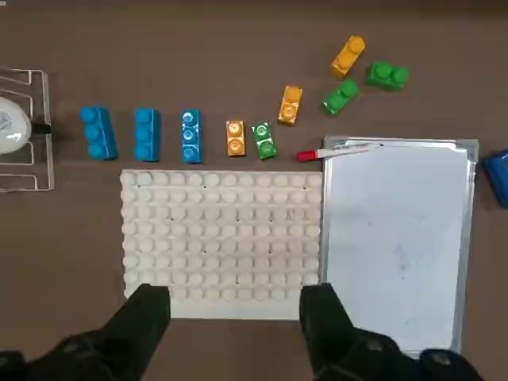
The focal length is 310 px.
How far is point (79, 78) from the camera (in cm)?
58.4
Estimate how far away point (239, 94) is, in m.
0.587
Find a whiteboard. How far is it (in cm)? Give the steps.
Position in the image: (393, 238)
Edge pixels: (320, 244), (468, 249)
Size in pixels = √((468 − 320)² + (249 − 244)²) = 148 px
True size ≈ 29.4 cm
Depth = focal length × true size ÷ size in pixels = 310 × 29.4 ÷ 148 = 61.6 cm
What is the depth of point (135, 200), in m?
0.575
